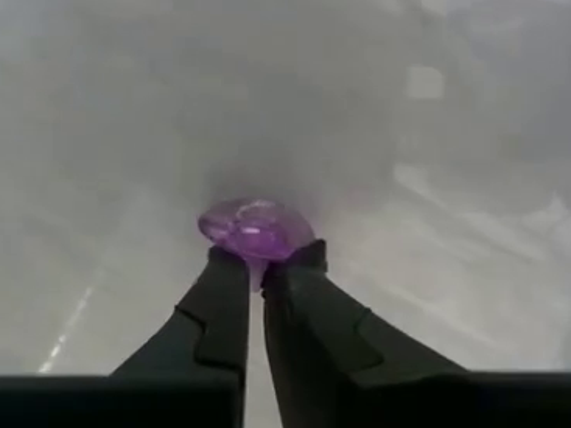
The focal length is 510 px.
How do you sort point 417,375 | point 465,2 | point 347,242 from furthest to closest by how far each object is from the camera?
point 347,242 → point 465,2 → point 417,375

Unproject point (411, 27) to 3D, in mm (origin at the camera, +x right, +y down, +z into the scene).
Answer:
(22, -33, 91)

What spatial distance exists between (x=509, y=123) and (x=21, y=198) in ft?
0.333

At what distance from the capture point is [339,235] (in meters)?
0.111

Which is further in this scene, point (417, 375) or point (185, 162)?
point (185, 162)

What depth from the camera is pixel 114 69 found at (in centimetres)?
9.3

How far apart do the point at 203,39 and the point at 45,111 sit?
0.036 meters

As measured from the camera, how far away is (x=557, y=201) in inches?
4.26

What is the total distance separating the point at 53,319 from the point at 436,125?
10.0 centimetres

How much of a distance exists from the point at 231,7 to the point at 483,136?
0.054 m

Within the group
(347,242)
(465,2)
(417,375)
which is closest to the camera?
(417,375)

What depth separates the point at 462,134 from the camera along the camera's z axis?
0.331 ft

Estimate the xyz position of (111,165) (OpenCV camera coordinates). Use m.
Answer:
(-0.037, -0.010, 0.102)

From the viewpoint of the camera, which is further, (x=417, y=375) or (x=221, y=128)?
(x=221, y=128)

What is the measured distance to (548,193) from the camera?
0.107 m

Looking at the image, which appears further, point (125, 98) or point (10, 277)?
point (10, 277)

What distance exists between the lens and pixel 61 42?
9.0cm

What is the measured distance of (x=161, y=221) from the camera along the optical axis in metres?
0.109

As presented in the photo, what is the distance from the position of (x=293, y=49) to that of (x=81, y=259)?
6.7 cm

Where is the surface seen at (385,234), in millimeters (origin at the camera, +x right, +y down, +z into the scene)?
(21, 4, 111)

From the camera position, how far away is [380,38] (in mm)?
92

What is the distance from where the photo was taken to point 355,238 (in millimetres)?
112
